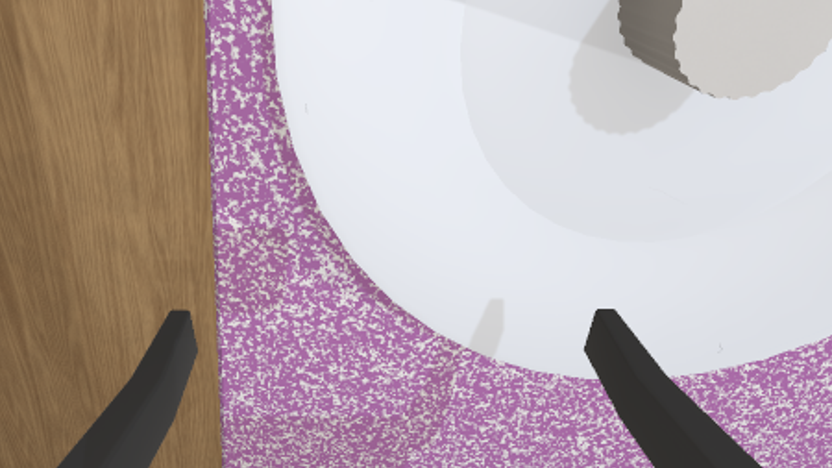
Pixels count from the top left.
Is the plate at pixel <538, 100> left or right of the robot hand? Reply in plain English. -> Right, no doubt.
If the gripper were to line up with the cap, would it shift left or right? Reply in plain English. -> The cap? right.
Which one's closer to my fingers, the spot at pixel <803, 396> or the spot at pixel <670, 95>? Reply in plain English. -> The spot at pixel <670, 95>, it's closer.
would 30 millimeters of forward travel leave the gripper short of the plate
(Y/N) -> Y
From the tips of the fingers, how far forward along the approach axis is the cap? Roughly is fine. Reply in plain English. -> 23 millimeters from the fingertips.
